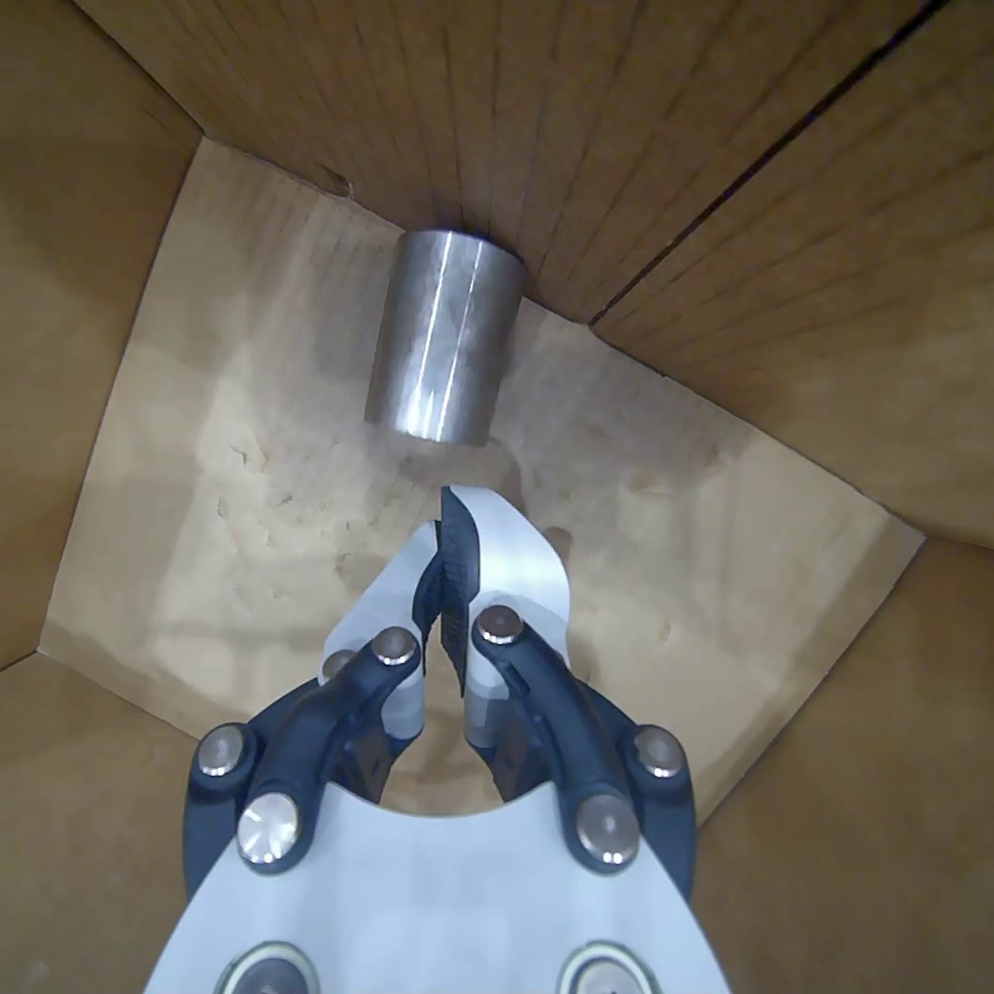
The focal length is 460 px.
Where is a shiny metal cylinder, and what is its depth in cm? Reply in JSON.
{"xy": [446, 347], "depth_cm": 11.8}
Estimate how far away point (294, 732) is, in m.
0.067
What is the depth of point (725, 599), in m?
0.162
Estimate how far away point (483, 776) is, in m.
0.186
